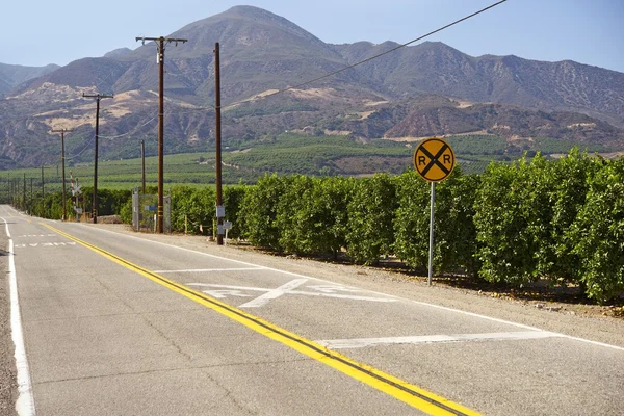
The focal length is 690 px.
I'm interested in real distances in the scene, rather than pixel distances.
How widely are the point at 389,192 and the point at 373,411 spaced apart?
1337cm

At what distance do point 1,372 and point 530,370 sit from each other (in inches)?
214

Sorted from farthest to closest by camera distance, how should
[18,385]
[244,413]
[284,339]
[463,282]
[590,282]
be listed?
1. [463,282]
2. [590,282]
3. [284,339]
4. [18,385]
5. [244,413]

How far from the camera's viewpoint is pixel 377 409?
5.70m

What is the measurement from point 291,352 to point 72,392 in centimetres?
239

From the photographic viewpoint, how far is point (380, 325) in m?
9.28

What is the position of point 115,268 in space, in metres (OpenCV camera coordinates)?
(-4.91, 1.52, 17.30)

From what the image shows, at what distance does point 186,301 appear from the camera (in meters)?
11.6

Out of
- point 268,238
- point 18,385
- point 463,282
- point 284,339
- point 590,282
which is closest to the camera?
point 18,385

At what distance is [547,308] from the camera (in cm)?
1166

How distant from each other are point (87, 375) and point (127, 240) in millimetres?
24169

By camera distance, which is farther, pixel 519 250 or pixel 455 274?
pixel 455 274

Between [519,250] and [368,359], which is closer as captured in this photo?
[368,359]

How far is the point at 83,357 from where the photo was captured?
307 inches

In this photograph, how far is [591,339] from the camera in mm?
8461

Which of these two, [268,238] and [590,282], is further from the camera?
[268,238]

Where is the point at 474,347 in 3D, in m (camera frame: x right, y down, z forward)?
(1.86, 1.60, 7.88)

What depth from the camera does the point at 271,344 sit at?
814cm

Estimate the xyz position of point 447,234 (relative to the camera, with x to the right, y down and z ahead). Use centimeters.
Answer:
(308, 60, 1566)

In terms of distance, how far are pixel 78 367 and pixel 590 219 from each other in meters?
8.68

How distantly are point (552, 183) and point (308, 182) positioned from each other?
11.9 m

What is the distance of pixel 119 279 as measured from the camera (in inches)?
592

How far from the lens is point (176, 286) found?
13516 millimetres
